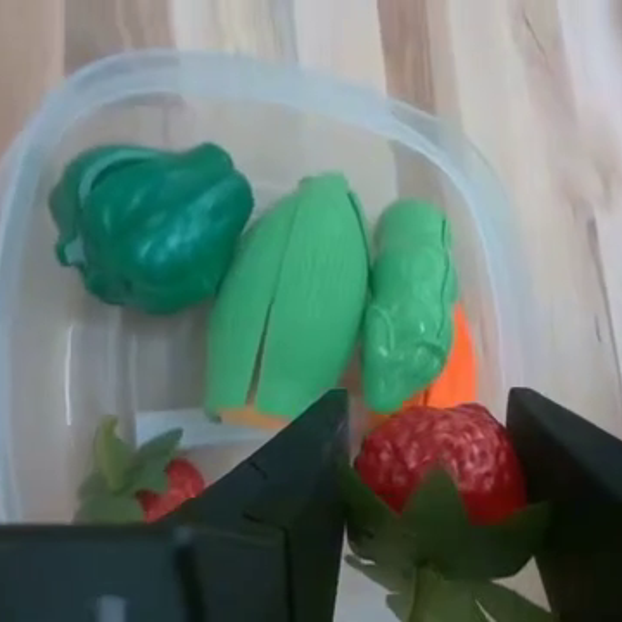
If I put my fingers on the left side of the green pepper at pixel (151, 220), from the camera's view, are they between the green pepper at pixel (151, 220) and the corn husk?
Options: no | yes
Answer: no
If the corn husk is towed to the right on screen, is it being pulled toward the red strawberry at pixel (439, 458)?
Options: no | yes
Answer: yes
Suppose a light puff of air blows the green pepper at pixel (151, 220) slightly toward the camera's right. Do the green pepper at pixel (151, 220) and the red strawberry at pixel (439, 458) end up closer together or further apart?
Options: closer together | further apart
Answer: closer together
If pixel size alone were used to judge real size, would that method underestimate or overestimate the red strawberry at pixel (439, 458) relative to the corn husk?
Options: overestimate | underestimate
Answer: overestimate
